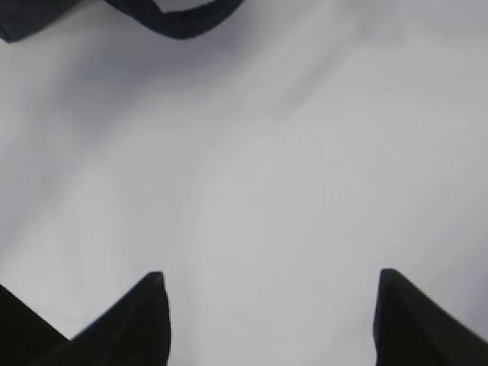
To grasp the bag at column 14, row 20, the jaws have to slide left.
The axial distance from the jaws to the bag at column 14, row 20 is 20.1 centimetres.
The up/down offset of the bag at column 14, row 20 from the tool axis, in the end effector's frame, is 6.0 centimetres up.
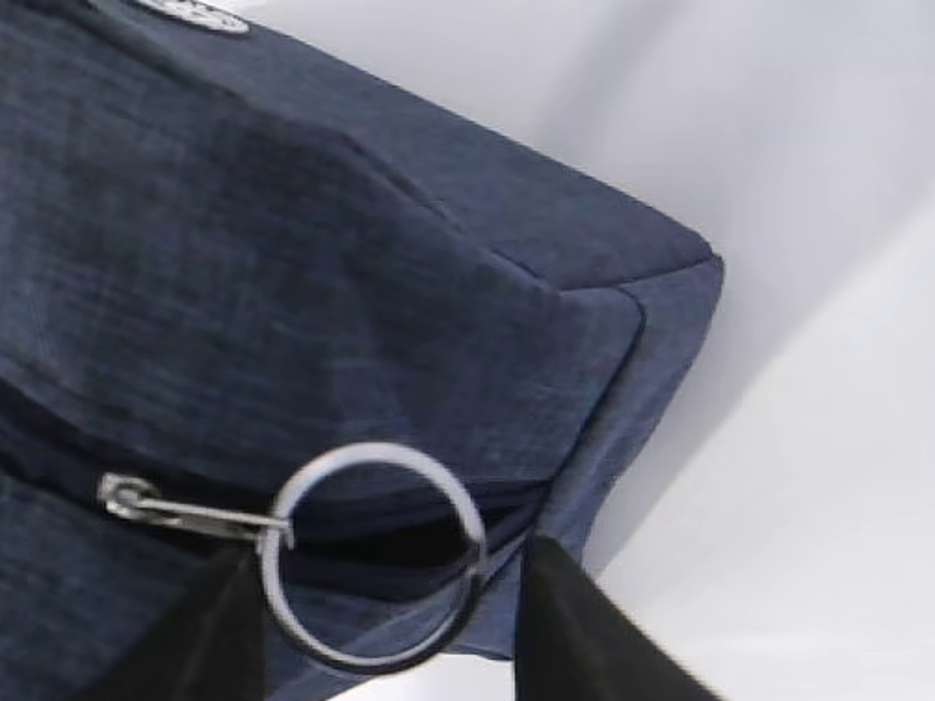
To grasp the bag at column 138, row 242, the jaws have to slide left.
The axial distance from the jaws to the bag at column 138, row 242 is 1.3 centimetres.
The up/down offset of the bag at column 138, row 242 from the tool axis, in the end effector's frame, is 4.6 centimetres up.
